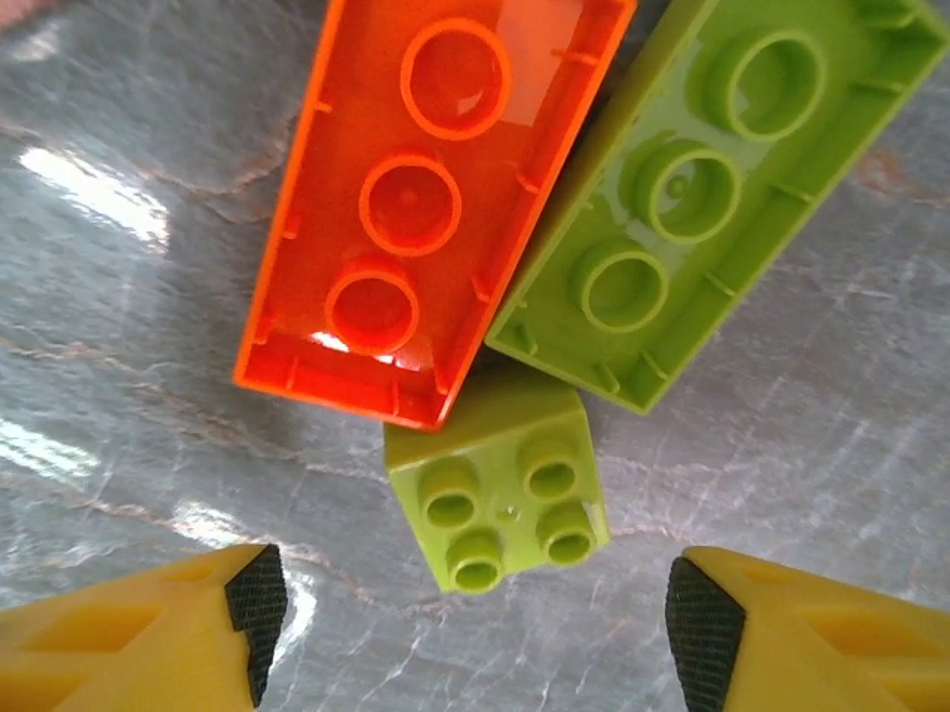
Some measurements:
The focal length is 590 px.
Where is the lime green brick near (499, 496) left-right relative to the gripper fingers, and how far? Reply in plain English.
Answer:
The arm's lateral step to align the jaws with the lime green brick near (499, 496) is 0.4 cm right.
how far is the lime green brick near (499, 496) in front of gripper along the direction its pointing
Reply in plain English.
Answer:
Looking down the gripper's axis, the fingertips are behind the lime green brick near (499, 496) by 0.6 cm.
